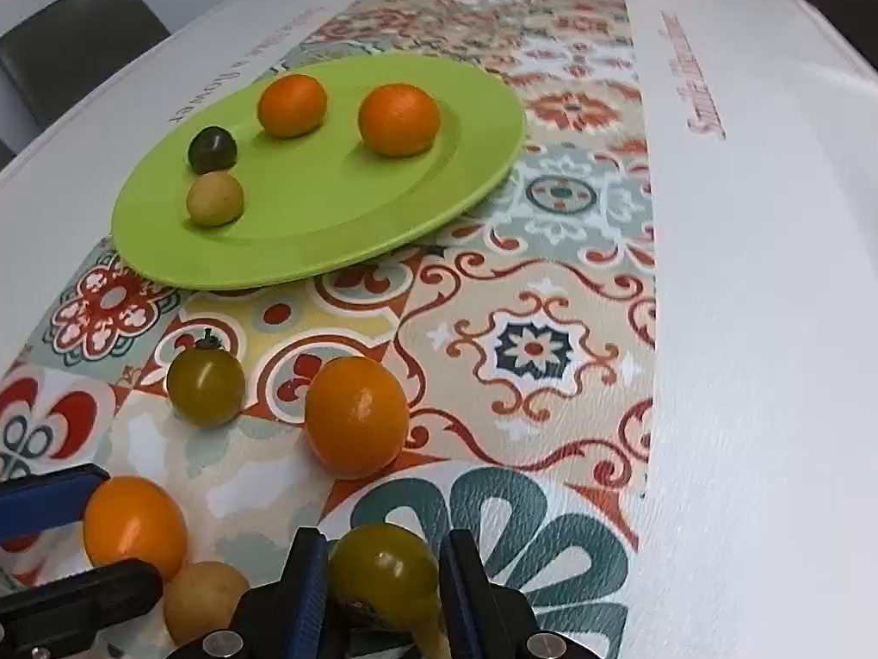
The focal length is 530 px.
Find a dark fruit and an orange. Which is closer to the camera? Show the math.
Dark fruit: pixel (214, 148), depth ~ 25.8 cm
Orange: pixel (354, 409), depth ~ 14.5 cm
Comparison: 14.5 < 25.8
Closer: orange
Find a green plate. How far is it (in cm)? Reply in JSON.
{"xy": [324, 203], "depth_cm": 23.4}
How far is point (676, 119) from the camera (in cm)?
24.4
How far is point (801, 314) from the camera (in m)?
0.161
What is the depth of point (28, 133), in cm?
79.1
